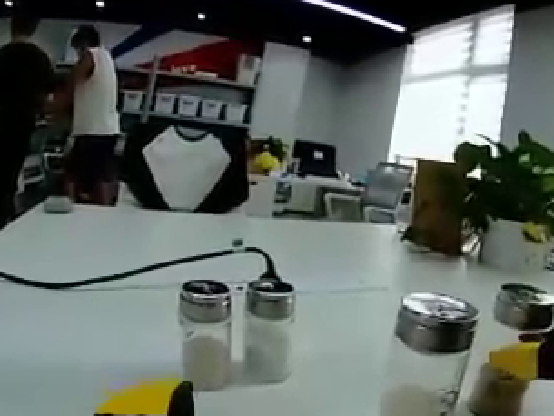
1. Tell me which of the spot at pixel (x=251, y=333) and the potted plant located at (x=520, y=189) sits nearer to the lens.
That's the spot at pixel (x=251, y=333).
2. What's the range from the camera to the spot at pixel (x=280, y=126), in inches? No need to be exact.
It's roughly 201 in from the lens.
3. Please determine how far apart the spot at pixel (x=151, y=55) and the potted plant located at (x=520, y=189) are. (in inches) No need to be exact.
Roughly 200 in in a straight line.
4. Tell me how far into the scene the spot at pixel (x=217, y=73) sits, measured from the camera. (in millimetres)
4975 mm from the camera.
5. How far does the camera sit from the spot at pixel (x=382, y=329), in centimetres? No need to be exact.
Depth: 46 cm.
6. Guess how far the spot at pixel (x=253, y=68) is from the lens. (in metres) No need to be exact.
The camera is 4.90 m from the spot at pixel (x=253, y=68).
